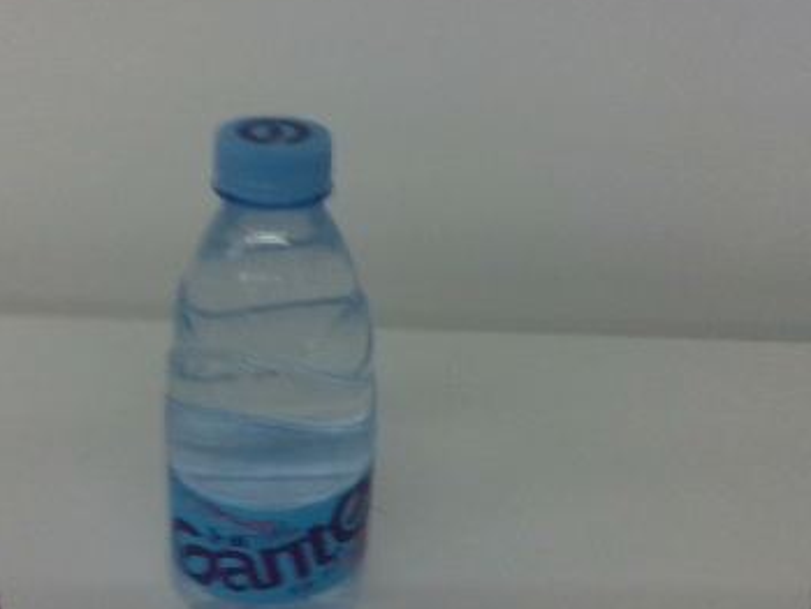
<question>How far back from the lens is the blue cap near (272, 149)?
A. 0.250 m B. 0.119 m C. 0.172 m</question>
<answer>A.</answer>
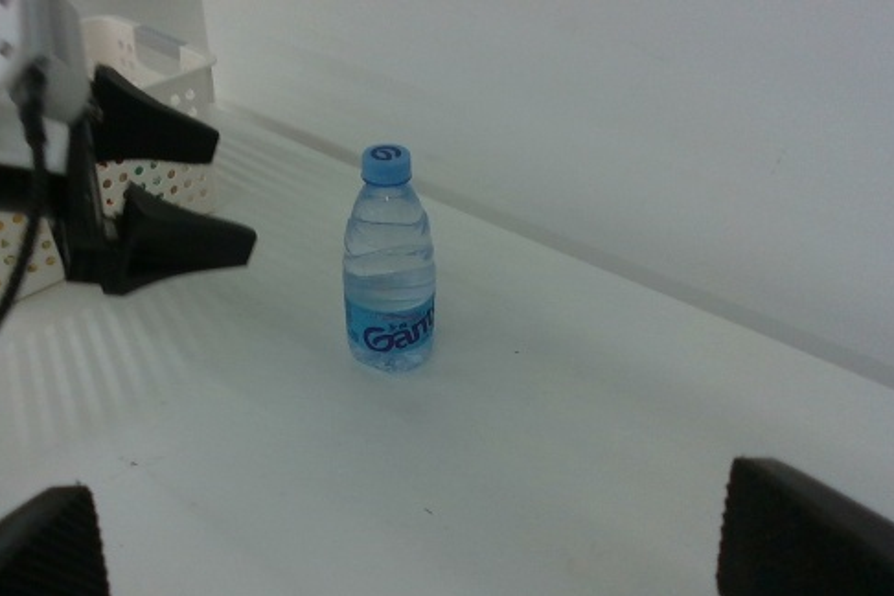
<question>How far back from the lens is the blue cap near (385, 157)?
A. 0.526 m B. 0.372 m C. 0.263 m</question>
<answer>A.</answer>
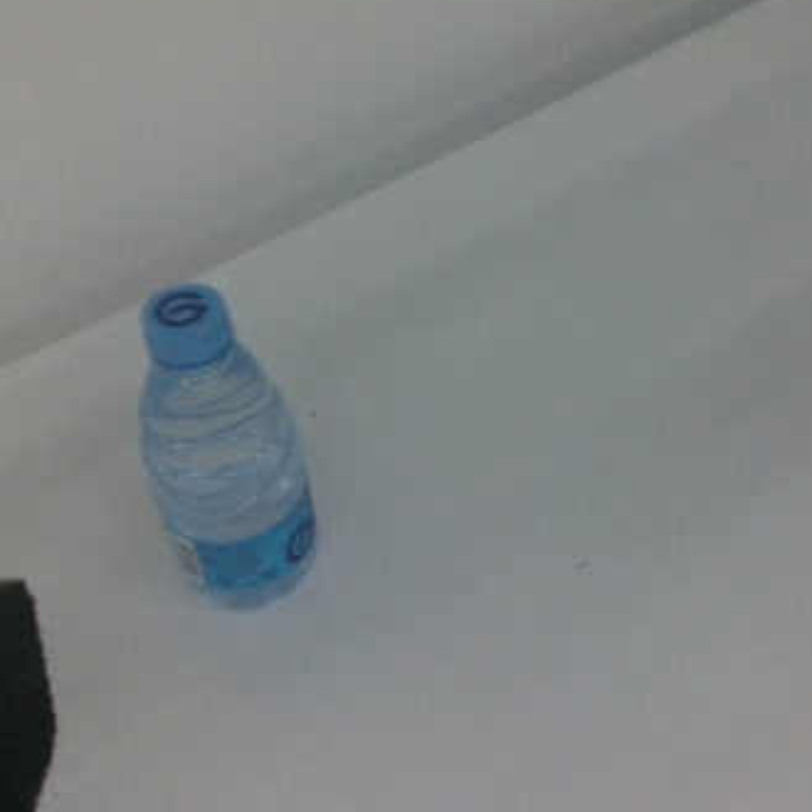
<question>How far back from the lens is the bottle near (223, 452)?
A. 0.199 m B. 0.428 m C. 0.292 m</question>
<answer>B.</answer>
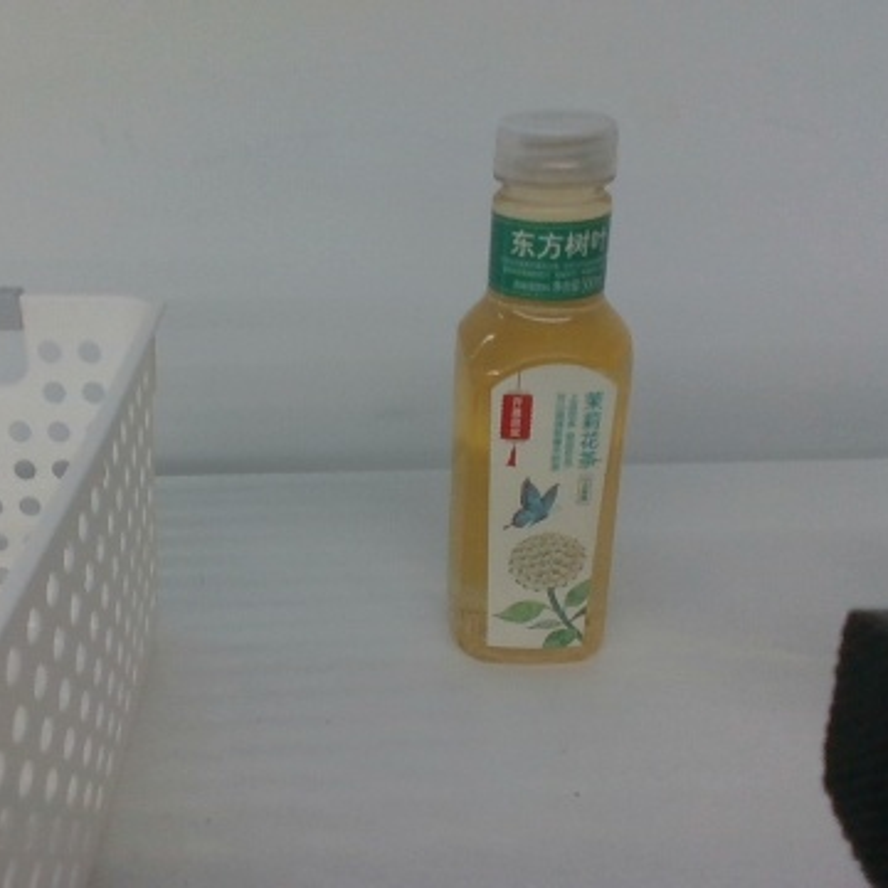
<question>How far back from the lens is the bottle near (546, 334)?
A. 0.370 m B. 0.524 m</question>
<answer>A.</answer>
